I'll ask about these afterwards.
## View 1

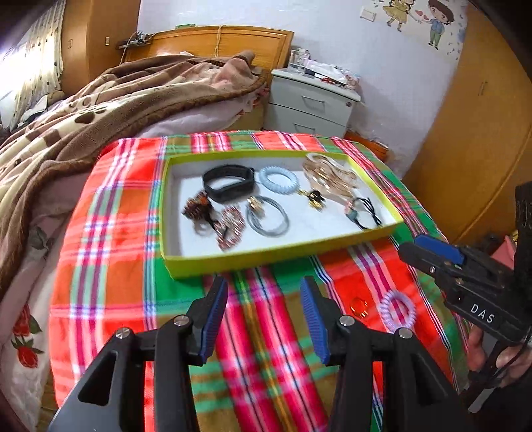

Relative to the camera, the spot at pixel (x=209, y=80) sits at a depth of 29 inches.
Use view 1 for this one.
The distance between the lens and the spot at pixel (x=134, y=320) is 5 inches.
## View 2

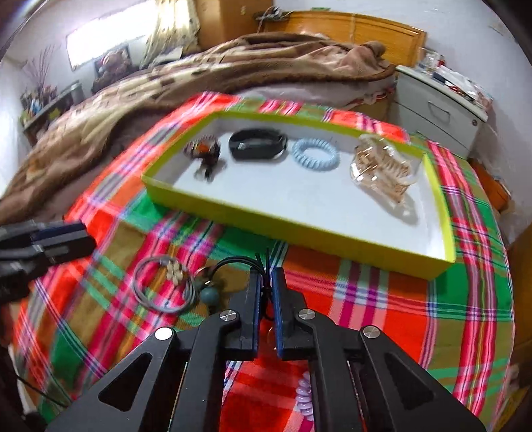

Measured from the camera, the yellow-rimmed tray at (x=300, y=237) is 6 inches away.
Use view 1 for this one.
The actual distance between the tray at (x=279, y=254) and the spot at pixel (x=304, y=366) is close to 4 inches.
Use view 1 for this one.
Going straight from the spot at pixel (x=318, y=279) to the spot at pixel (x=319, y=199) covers 4 inches.
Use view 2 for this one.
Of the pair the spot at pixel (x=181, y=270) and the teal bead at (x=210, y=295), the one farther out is the spot at pixel (x=181, y=270).
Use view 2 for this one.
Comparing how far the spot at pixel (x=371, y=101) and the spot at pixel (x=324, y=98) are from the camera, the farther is the spot at pixel (x=371, y=101).
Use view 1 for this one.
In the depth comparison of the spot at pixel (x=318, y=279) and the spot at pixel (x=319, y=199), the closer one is the spot at pixel (x=318, y=279).
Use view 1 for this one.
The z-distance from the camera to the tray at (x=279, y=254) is 7 inches.
